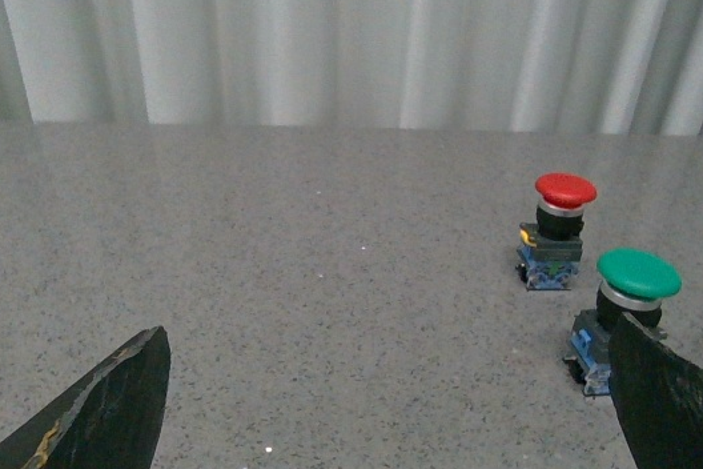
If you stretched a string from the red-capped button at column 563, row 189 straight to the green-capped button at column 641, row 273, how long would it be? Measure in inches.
My estimate is 3.5 in.
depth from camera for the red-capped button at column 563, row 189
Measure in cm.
Roughly 33.8 cm.
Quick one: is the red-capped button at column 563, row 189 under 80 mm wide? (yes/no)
Yes.
